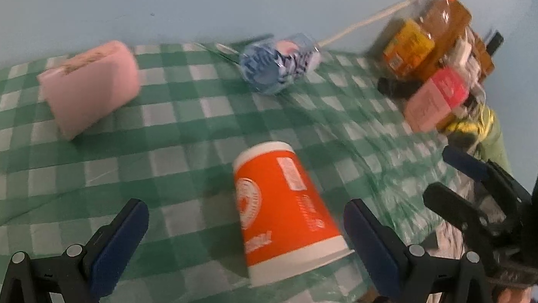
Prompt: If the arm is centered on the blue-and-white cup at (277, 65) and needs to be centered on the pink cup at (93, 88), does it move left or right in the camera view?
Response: left

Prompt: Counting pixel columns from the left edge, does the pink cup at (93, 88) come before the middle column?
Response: yes

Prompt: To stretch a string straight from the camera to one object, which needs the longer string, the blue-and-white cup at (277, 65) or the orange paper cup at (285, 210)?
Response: the blue-and-white cup

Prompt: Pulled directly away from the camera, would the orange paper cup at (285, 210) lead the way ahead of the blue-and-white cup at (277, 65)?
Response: no

